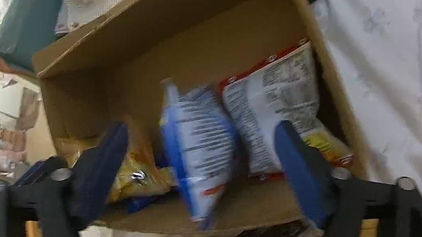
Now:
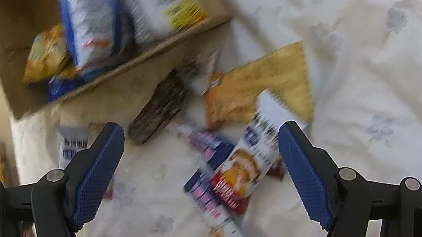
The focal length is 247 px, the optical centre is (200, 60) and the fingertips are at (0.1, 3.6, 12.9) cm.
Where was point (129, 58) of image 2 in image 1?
[241, 194]
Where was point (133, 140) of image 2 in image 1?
out of view
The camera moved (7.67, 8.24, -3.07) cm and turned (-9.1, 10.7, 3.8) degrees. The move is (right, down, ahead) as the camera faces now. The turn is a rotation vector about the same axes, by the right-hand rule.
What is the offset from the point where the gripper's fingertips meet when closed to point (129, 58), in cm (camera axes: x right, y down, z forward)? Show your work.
In image 1: (241, 194)
Lens distortion: too large to triangulate
Estimated depth ≈ 26.2 cm
Right of the camera ≈ -7.8 cm
Down from the camera ≈ -0.3 cm
Offset = (right, down, depth) − fingertips = (-7.8, -0.3, 26.2) − (0.1, 3.6, 12.9) = (-7.9, -3.9, 13.3) cm
Between the fingers? no
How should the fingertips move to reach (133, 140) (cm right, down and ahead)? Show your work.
In image 1: out of view, so can't triangulate
Estimated depth ≈ 24.5 cm
Right of the camera ≈ -7.1 cm
Down from the camera ≈ 8.5 cm
Offset = (right, down, depth) − fingertips = (-7.1, 8.5, 24.5) − (0.1, 3.6, 12.9) = (-7.2, 4.9, 11.6) cm
Between the fingers? no
